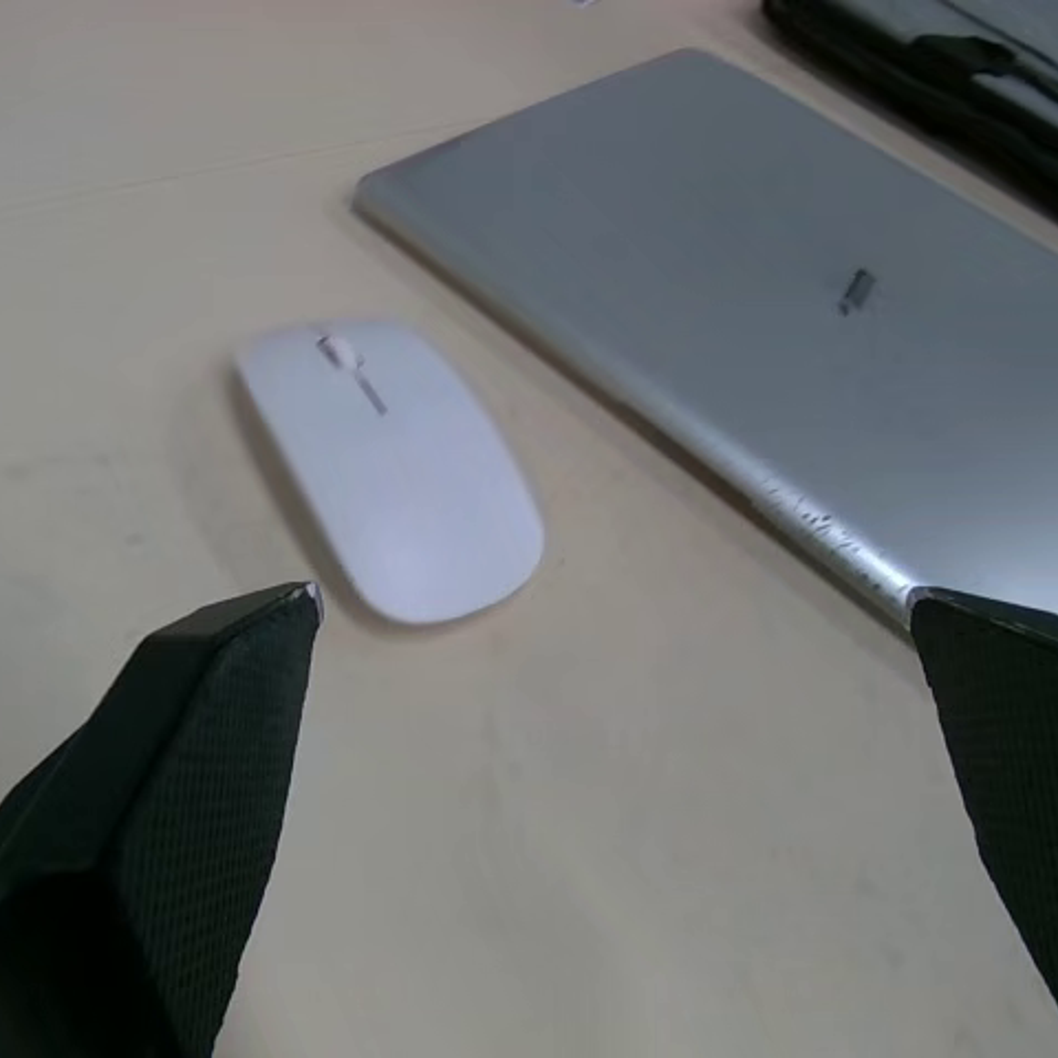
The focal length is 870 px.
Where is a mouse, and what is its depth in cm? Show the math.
Location: (391, 470)
Opposite edges: (309, 509), (486, 413)
Apparent size = √((486 − 309)² + (509 − 413)²) = 201 px
Physical size ≈ 5.2 cm
Depth = focal length × physical size ÷ apparent size = 870 × 5.2 ÷ 201 = 22.5 cm
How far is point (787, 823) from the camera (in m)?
0.174
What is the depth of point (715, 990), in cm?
15.2
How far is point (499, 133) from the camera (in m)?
0.325
